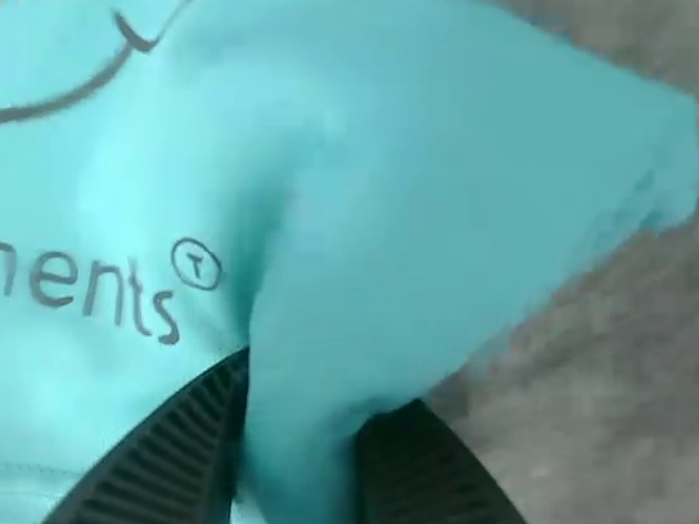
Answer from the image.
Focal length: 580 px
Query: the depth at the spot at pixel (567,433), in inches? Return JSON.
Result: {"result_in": 5.9}
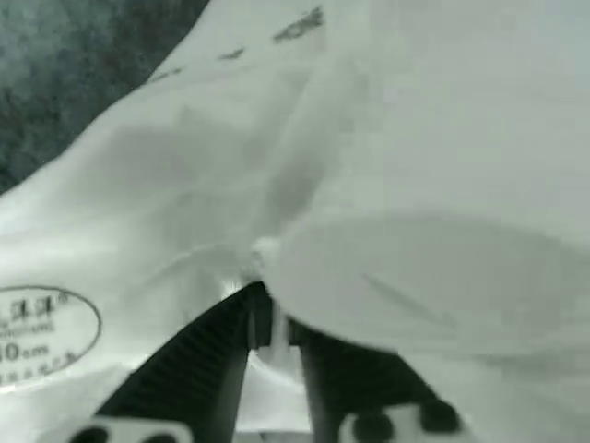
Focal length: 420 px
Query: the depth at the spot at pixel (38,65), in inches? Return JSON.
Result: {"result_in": 4.2}
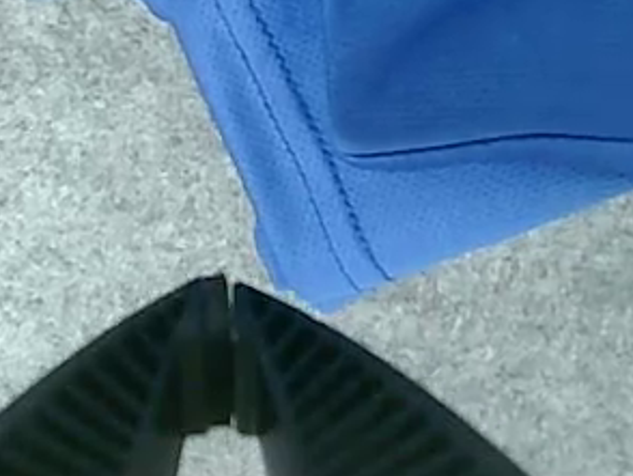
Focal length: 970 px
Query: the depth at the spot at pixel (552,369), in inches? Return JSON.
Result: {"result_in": 9.0}
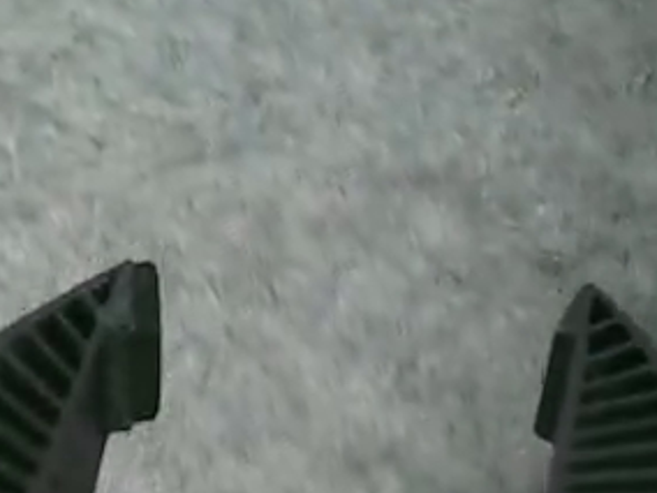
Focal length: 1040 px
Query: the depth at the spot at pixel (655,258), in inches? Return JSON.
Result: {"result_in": 11.2}
